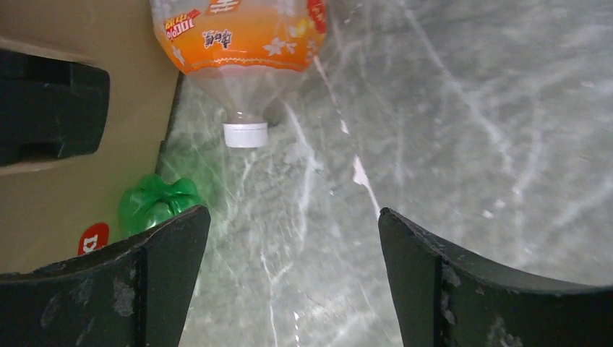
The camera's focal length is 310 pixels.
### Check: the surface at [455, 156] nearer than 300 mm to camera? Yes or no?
Yes.

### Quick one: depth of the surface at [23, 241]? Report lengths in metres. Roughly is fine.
That's 0.18 m.

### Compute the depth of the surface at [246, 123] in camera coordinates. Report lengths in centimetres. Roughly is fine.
Close to 21 cm.

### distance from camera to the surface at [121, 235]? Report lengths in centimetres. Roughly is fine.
26 cm, roughly.

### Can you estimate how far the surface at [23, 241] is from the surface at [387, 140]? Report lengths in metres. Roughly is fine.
Best guess: 0.24 m.

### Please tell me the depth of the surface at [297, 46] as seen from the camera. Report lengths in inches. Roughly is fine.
7 in, roughly.

